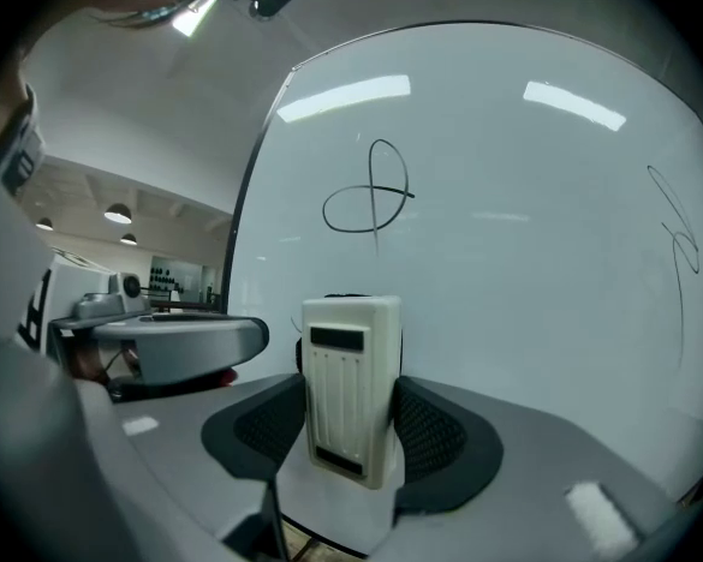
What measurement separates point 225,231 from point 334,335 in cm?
337.4

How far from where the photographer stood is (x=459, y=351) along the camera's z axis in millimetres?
105

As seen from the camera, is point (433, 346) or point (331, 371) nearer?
point (331, 371)

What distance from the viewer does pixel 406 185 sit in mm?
135

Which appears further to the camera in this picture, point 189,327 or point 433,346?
point 433,346

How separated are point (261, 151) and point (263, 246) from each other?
177 millimetres

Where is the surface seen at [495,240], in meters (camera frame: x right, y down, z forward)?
(0.098, -0.028, 0.104)

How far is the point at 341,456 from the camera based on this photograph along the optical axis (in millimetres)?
75

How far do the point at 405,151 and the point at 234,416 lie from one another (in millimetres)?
204

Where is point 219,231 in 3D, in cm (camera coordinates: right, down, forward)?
(-218.3, -84.4, 257.6)

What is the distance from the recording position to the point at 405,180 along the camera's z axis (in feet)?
0.447

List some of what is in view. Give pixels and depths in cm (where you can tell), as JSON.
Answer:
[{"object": "squiggle", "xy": [674, 237]}, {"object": "eraser", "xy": [349, 386], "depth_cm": 8.0}]

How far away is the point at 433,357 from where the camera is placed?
11.1 cm

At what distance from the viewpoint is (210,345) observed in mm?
73

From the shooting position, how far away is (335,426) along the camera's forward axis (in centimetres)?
7.9

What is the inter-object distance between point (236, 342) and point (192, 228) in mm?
3449

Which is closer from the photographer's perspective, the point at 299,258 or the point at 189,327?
the point at 189,327

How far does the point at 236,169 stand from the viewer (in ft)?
6.643
